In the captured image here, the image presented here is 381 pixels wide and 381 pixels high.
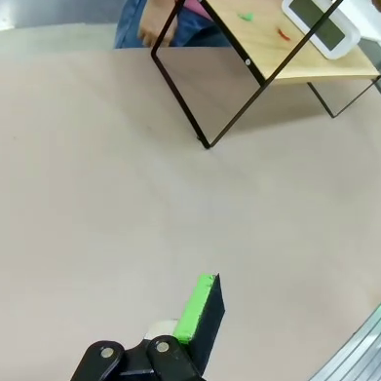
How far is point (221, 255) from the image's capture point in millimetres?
526

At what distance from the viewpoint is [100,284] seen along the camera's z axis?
39.5 cm

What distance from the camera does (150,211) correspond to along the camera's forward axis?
1.627ft

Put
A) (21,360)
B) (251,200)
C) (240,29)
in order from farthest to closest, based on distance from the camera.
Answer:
1. (251,200)
2. (240,29)
3. (21,360)

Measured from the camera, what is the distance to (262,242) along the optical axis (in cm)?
59.3

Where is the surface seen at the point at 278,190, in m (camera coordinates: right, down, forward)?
(0.174, 0.000, 0.682)

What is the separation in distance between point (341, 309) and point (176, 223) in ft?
1.206

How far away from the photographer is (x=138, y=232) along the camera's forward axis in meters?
0.465

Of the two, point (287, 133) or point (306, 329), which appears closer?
point (306, 329)

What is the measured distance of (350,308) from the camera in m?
0.614

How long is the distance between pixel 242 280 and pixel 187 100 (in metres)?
0.339

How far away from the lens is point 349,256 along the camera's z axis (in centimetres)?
67.6

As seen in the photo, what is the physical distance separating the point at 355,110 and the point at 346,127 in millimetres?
119

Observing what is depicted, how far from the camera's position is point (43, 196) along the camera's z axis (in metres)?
0.411

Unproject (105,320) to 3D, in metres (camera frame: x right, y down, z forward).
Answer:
(-0.096, 0.148, 0.374)

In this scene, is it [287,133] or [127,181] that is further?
[287,133]

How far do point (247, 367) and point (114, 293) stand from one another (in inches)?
8.46
